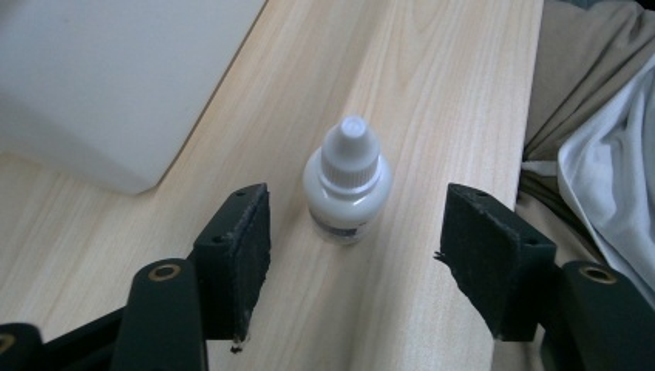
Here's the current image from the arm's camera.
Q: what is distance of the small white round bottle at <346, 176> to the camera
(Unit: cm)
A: ~9.6 cm
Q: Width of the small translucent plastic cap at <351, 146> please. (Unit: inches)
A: ~0.6 in
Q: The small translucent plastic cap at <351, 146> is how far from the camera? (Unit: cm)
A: ~8.6 cm
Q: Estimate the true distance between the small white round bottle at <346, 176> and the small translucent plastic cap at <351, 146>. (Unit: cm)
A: ~1.2 cm
